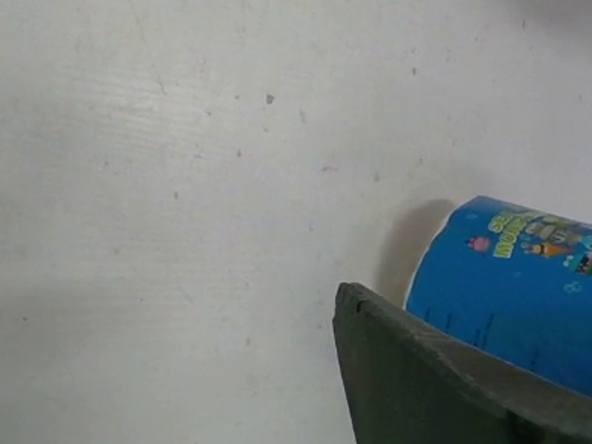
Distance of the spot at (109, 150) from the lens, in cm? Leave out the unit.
24.5

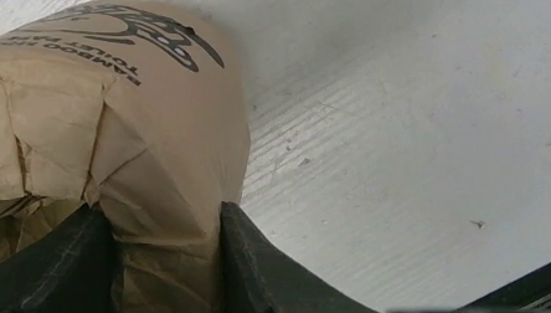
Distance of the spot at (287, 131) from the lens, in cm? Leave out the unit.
25.9

